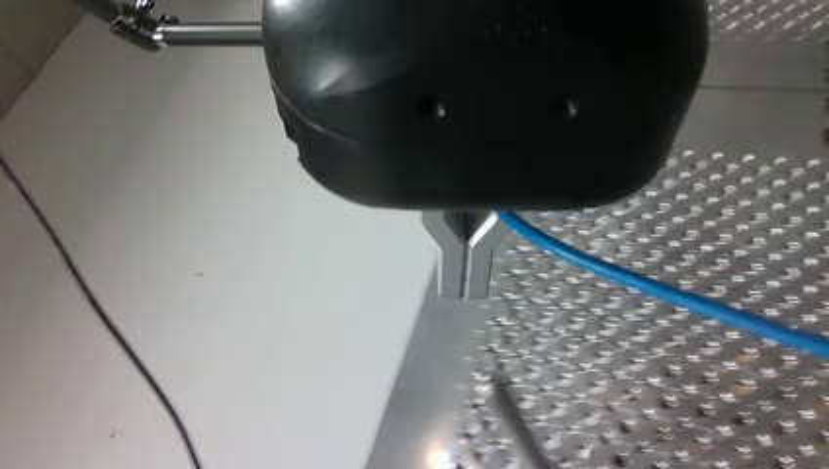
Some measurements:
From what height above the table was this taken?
38.0 cm
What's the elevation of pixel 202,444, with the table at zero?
0.0 cm
